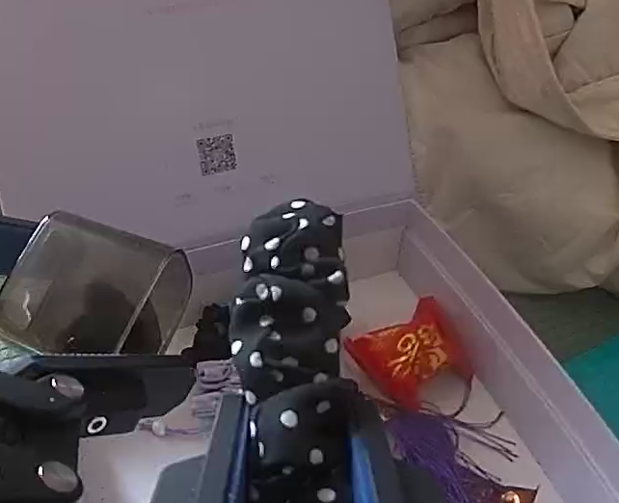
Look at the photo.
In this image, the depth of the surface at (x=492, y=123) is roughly 33.6 cm.
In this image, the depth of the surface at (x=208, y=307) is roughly 32.8 cm.
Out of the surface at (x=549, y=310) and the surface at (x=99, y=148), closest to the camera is the surface at (x=99, y=148).
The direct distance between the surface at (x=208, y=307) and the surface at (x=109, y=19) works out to 16.4 cm.
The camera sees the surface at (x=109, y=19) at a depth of 26.9 cm.
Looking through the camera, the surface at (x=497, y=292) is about 29.3 cm away.
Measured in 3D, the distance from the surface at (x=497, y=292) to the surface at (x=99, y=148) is 21.2 cm.
